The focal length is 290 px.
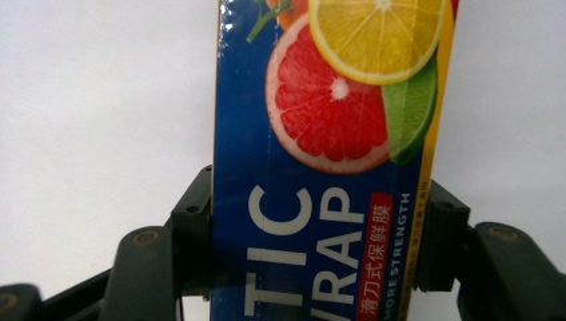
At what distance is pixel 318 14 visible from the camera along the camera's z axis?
0.060 metres

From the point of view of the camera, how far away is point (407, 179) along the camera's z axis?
6.6cm

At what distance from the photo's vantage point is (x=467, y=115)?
13.9 centimetres

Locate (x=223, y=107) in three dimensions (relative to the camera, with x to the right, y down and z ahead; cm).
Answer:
(-1.3, -1.2, 6.7)

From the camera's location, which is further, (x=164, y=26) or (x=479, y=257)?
(x=164, y=26)

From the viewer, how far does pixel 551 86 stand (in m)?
0.134

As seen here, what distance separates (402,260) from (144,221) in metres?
0.130

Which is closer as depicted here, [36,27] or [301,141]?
[301,141]

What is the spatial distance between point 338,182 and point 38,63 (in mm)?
167

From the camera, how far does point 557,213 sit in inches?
5.53

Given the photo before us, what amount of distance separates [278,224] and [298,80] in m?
0.034

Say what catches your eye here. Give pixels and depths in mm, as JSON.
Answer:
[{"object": "plastic wrap box", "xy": [327, 201], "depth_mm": 68}]

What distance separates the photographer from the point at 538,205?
0.141 meters

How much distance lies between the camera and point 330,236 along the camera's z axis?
0.227 feet

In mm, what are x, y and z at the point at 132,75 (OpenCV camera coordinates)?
(-74, -42, 143)

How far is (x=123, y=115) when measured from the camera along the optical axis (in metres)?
0.146

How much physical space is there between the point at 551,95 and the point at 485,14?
0.050m

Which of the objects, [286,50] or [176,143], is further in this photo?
[176,143]
